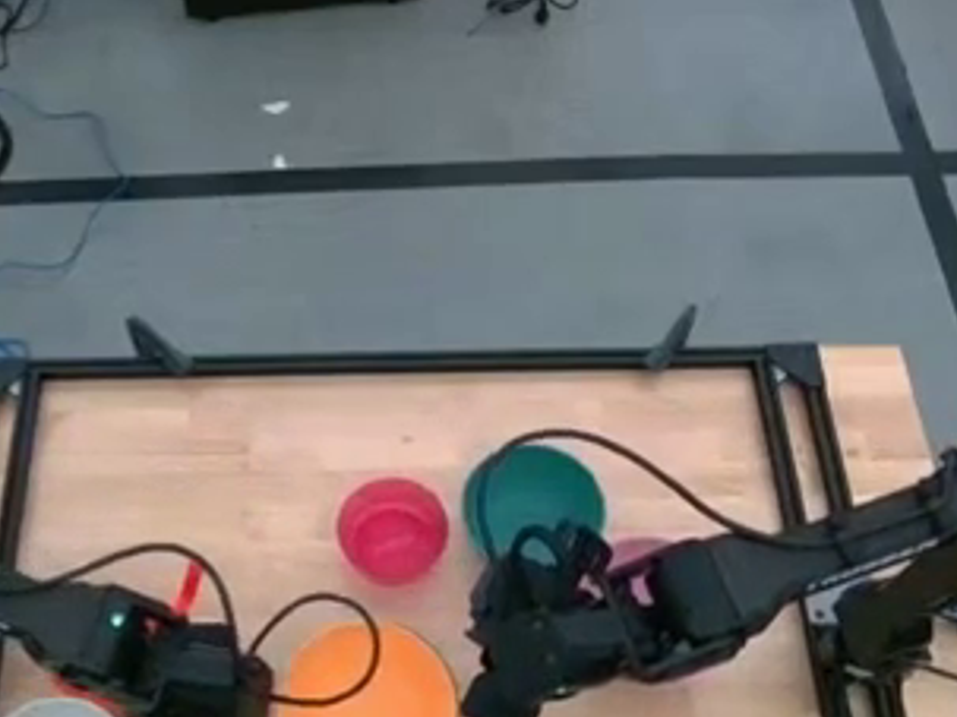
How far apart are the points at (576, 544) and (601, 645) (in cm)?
15.2
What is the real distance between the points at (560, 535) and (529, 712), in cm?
14.2
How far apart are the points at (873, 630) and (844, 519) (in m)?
0.297
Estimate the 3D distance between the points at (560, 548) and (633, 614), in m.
0.143
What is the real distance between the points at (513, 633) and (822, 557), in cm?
20.4
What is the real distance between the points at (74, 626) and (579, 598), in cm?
37.1
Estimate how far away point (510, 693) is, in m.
0.767
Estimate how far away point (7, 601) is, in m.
0.713
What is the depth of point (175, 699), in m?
0.776
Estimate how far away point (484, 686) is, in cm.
76.7
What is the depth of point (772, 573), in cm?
64.5
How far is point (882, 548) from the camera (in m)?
0.638
